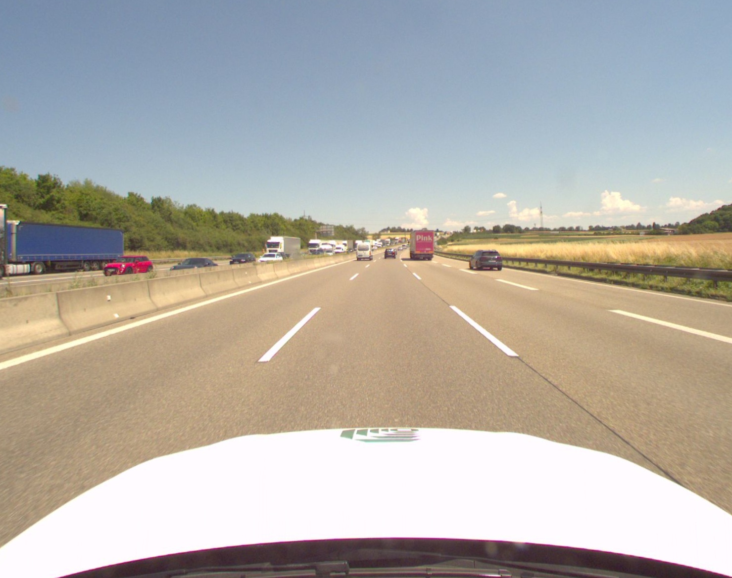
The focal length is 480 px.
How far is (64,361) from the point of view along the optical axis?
6899 mm

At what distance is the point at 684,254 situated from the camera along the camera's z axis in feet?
70.4

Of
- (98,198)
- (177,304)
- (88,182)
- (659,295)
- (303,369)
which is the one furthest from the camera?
(88,182)

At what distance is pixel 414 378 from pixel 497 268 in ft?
89.6

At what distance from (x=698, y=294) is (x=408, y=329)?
11.0 metres

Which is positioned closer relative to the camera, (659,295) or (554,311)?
(554,311)

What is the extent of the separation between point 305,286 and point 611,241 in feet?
80.6

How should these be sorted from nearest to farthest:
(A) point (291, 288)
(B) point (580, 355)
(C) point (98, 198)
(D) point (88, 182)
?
1. (B) point (580, 355)
2. (A) point (291, 288)
3. (C) point (98, 198)
4. (D) point (88, 182)

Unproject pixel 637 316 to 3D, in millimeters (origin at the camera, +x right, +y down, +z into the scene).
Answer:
(5936, 565, 10461)

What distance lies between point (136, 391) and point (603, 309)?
1040 cm

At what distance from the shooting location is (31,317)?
27.4ft

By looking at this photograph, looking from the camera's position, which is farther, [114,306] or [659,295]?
[659,295]

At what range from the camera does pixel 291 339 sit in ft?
27.6

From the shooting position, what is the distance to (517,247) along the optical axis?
170 ft

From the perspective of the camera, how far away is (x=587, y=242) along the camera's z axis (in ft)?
123

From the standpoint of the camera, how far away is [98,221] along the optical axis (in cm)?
6652

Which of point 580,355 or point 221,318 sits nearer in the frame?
point 580,355

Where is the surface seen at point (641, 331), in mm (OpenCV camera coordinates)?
(5011, 731, 8724)

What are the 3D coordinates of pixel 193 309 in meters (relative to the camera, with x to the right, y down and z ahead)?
(-4.59, 0.49, 12.99)

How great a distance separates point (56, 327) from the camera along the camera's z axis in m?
8.81

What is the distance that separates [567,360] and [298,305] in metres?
8.36

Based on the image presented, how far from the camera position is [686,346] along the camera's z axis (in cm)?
737

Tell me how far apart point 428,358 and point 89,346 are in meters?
5.53
